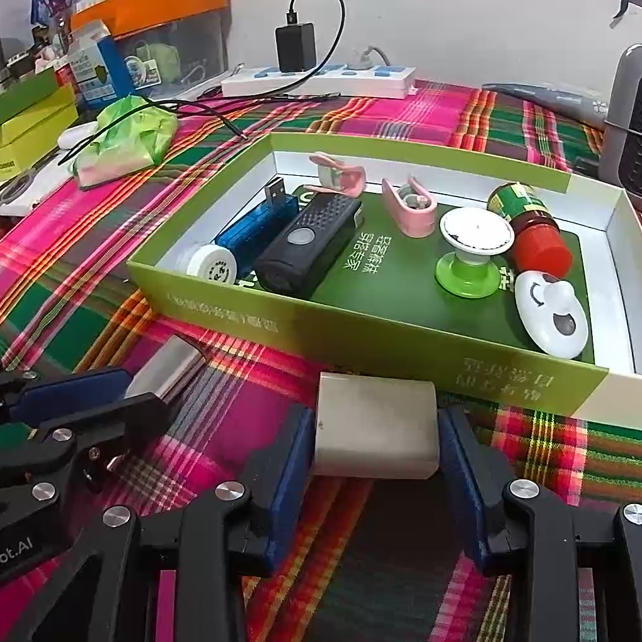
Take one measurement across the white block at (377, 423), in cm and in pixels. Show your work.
Physical span ~ 3.3 cm
Opposite edges: (374, 478), (380, 377)
Apparent span = sqrt((380 - 374)**2 + (478 - 377)**2) = 101 px
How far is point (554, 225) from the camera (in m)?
0.172
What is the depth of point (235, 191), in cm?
22.1
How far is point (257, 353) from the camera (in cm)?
16.1
